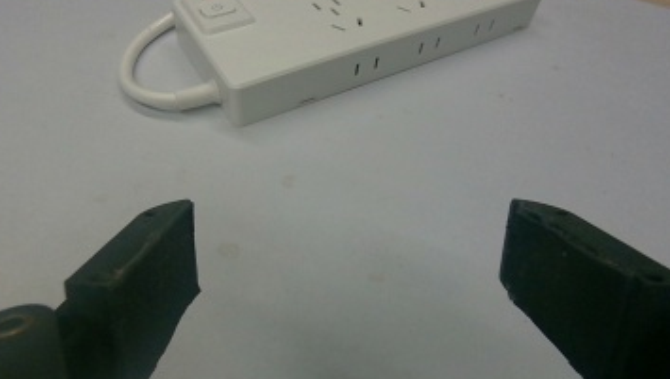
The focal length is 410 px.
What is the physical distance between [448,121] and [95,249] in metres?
0.177

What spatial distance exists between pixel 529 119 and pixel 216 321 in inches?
7.49

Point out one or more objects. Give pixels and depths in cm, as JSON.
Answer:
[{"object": "switch", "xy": [216, 8], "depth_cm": 21.5}]

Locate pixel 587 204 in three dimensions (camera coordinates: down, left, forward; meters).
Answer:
(0.007, -0.117, 0.196)

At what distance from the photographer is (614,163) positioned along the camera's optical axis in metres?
0.215

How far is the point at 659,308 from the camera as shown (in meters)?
0.067

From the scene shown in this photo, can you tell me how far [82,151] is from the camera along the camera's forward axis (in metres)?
0.181

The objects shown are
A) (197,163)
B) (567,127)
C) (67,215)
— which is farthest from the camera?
(567,127)

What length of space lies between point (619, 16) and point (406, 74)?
7.19 inches

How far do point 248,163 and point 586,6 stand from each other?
27.8 centimetres

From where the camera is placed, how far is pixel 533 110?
0.233 meters

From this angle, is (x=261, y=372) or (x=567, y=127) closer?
(x=261, y=372)

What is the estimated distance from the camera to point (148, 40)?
23.0cm

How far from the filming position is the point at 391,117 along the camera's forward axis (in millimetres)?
217

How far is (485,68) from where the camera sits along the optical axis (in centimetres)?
25.2

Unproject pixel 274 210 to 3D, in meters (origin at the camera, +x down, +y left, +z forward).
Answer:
(0.009, 0.026, 0.174)

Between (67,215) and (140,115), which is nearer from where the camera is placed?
(67,215)

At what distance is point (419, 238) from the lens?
0.173m
